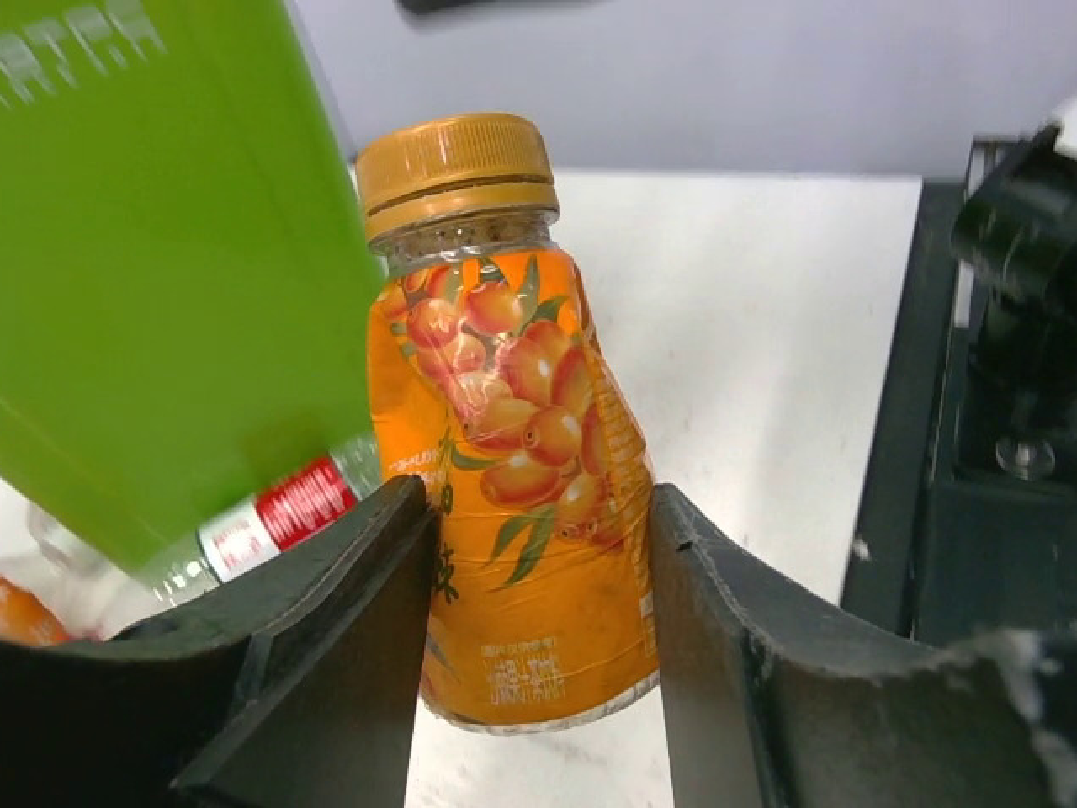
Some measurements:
1. From end to end, how long is the small orange bottle? Tell me briefly.
Somewhere around 0.111 metres.
2. Report the depth value at the small orange bottle. Tell me briefly.
The small orange bottle sits about 0.124 metres away.
3. is the small orange bottle over 0.093 metres wide
Nope.
